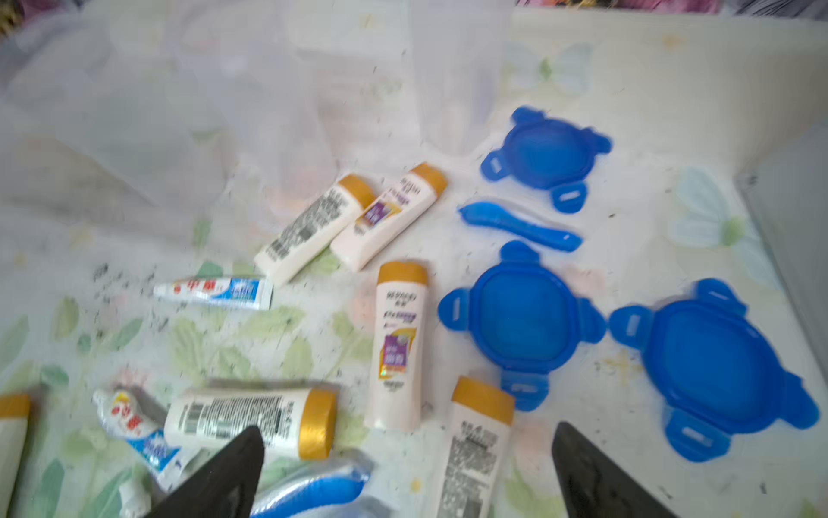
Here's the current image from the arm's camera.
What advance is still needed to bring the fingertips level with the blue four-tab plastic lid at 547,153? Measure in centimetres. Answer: 24.6cm
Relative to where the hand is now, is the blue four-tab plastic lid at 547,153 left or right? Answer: Right
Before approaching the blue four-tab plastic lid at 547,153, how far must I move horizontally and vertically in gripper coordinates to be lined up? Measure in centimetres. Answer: 13.9cm to the right / 5.6cm up
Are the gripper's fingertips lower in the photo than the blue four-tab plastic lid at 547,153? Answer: Yes
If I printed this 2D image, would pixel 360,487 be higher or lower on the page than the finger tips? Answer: Lower
